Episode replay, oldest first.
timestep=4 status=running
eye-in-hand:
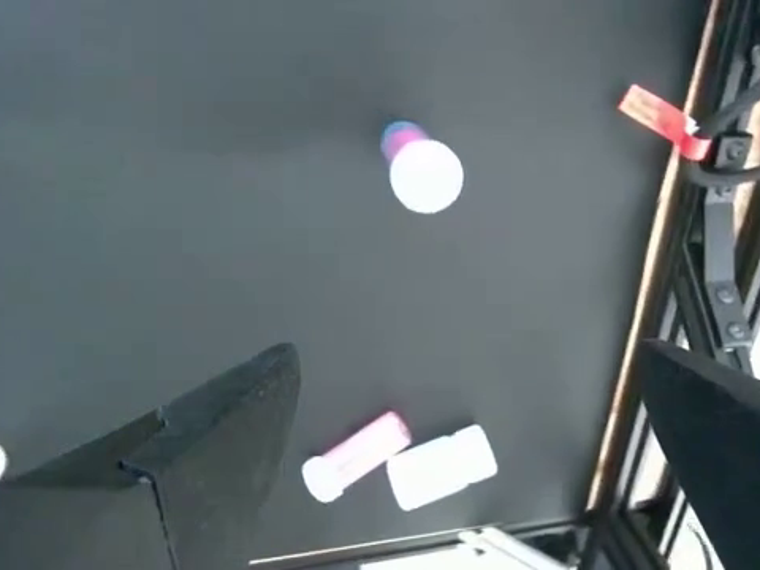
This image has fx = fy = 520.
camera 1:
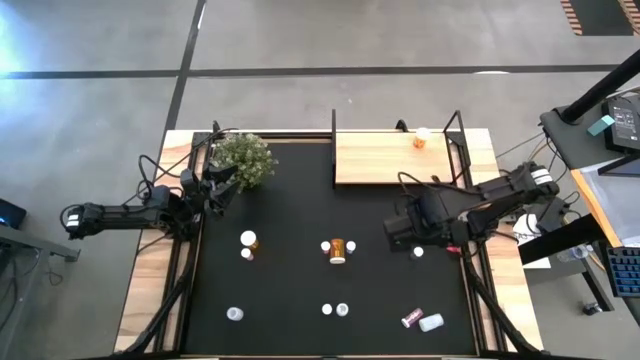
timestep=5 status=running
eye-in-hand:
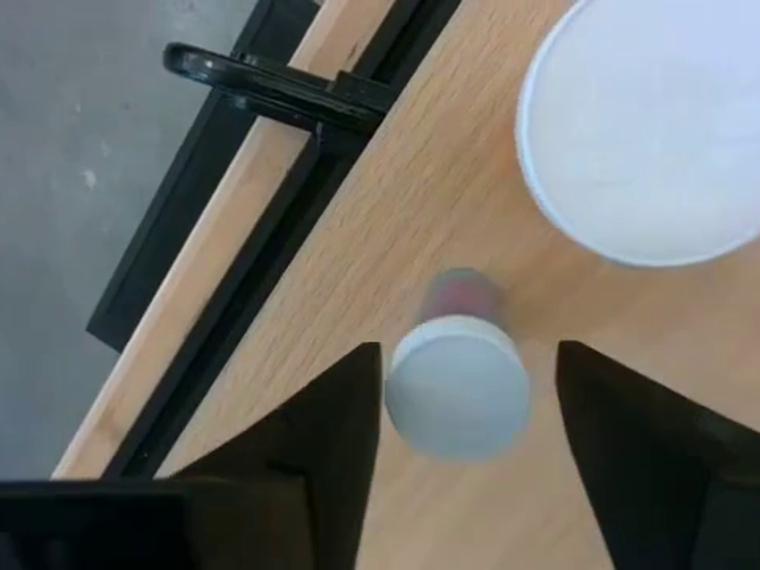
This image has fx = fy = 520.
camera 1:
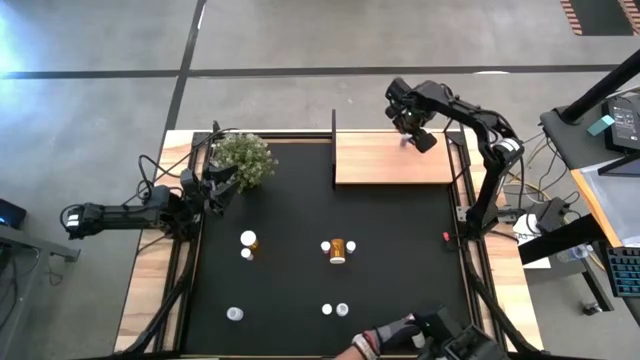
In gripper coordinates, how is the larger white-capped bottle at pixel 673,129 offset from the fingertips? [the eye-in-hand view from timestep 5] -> The move is 1.0 in right, 2.0 in up and 0.6 in back.
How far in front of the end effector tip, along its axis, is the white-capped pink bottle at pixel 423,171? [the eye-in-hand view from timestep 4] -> Approx. 3.8 in.
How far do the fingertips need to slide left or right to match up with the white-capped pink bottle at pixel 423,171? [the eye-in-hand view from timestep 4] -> 0.6 in left to line up with the white-capped pink bottle at pixel 423,171.
